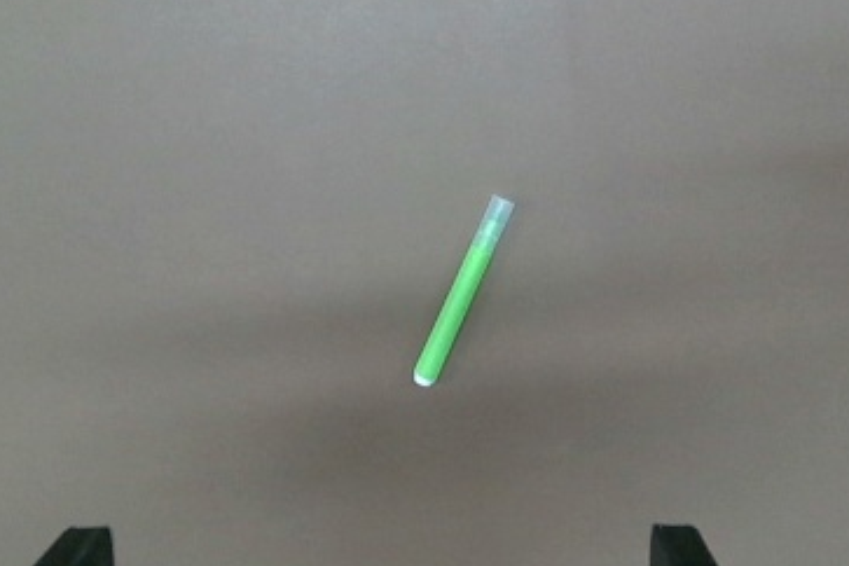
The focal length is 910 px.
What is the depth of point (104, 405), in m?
0.591
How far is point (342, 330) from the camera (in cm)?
58.9
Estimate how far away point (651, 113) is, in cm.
57.8
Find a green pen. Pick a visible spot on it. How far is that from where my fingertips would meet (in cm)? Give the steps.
Where the fingertips would meet: pixel (385, 544), depth ≈ 16.4 cm
Green pen: pixel (473, 267), depth ≈ 57.9 cm
Forward = object depth − fingertip depth = 57.9 − 16.4 = 41.5 cm
Right of the fingertips ≈ 3.0 cm
Down from the fingertips ≈ -2.0 cm
Straight-line distance = √(forward² + right² + down²) = √(41.5² + 3.0² + (-2.0)²) = 41.7 cm
